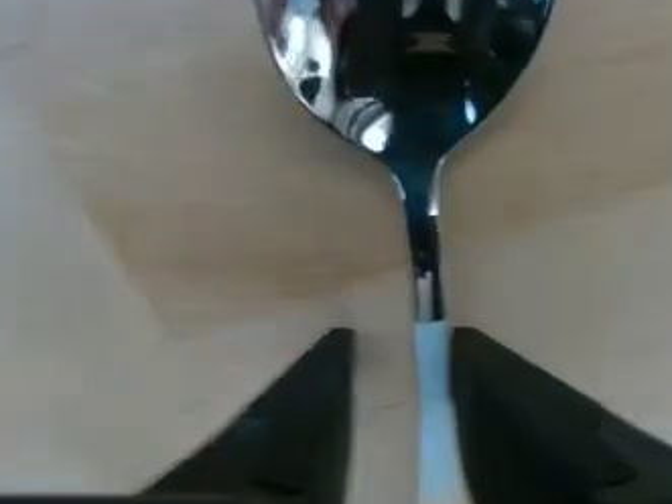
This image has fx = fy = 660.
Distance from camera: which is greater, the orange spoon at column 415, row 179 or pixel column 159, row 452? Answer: pixel column 159, row 452
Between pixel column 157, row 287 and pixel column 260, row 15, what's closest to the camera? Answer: pixel column 260, row 15
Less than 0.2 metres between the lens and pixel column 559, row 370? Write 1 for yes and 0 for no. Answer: 1
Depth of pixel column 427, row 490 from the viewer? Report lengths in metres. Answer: 0.123
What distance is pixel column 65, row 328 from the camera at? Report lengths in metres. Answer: 0.107
